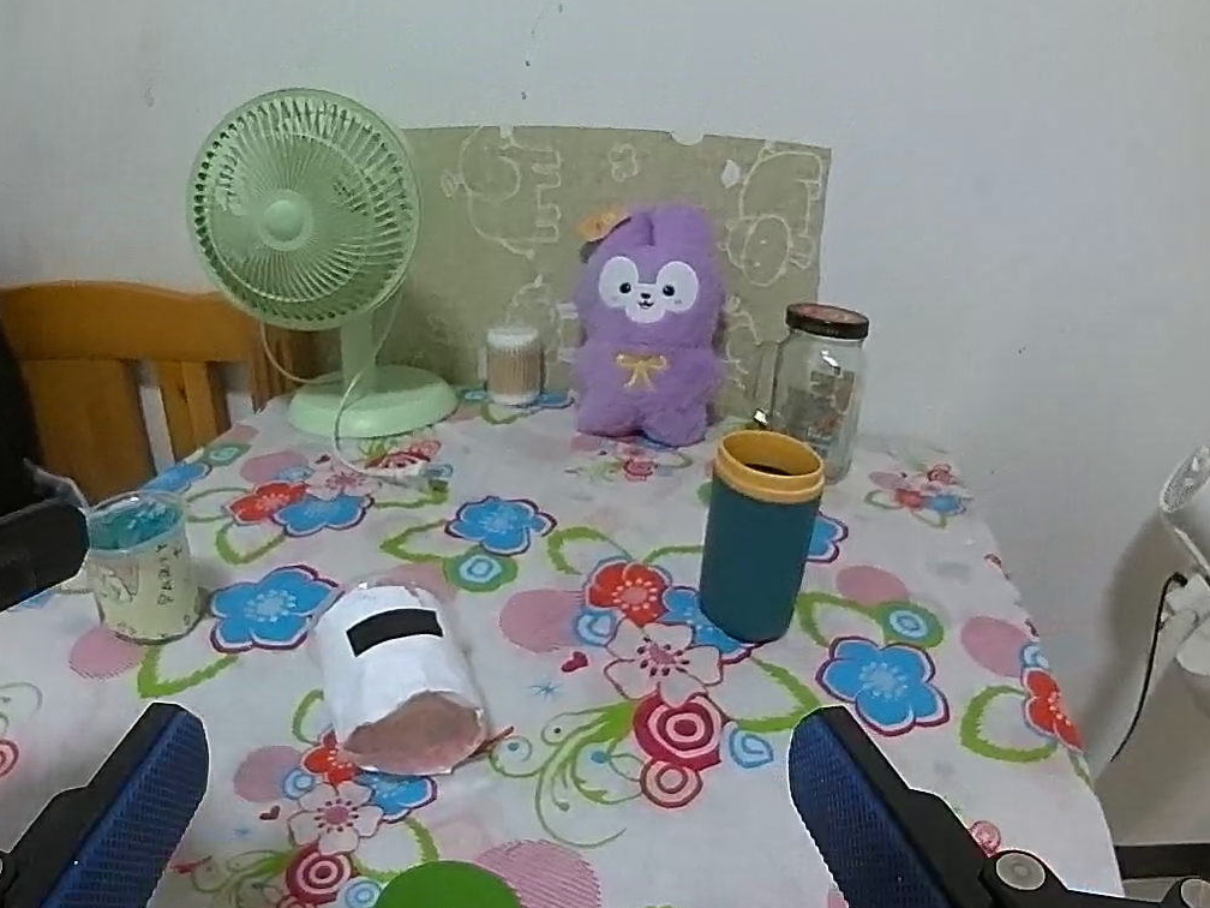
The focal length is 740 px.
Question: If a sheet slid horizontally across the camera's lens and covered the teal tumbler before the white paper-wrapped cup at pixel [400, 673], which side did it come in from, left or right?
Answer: right

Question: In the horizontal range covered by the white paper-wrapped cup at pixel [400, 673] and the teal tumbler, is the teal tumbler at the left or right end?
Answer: right

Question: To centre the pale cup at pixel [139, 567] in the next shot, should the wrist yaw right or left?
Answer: left

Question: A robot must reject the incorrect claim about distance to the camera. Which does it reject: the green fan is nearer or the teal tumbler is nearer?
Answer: the green fan is nearer

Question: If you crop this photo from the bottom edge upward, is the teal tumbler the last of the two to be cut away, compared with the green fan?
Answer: no

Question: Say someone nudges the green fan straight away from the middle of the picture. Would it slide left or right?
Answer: left

